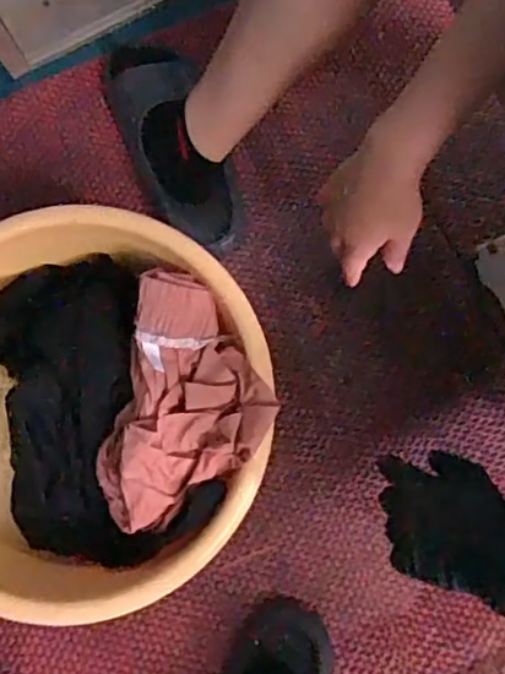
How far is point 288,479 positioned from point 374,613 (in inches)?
6.09

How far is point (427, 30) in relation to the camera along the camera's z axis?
0.60m

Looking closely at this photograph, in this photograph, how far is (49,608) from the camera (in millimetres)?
607

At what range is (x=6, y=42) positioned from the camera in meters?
0.75

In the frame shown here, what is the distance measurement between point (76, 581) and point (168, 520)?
100 mm

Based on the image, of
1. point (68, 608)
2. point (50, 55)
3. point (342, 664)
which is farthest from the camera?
point (50, 55)

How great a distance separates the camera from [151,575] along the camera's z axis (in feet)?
2.08

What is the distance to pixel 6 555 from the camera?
66.5 cm

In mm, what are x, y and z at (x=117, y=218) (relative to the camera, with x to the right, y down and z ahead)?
(-132, -117, 666)

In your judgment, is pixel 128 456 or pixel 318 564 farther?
pixel 318 564

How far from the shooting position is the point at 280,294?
0.78 m

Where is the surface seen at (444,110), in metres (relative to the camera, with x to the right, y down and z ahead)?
(0.135, -0.159, 0.476)

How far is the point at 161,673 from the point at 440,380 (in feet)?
1.36

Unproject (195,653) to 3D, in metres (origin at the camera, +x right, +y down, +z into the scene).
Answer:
(-0.057, 0.311, 0.723)

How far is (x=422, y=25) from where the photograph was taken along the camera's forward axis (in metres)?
0.59

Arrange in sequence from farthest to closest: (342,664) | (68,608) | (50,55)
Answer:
(50,55) > (342,664) > (68,608)

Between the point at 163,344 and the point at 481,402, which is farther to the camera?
the point at 481,402

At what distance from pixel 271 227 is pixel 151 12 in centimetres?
31.9

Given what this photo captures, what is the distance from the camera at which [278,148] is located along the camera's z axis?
694 mm

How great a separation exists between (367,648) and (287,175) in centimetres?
48.3

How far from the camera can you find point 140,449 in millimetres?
612

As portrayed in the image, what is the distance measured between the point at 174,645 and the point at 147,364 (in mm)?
293
